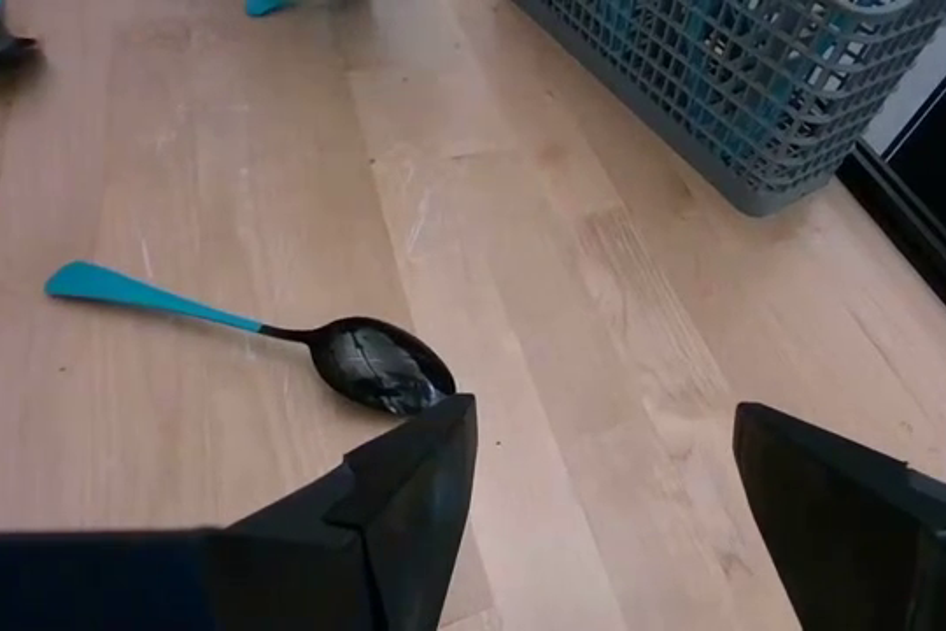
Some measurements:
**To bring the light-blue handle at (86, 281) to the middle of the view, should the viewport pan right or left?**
left

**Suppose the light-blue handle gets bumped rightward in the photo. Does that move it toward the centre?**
yes

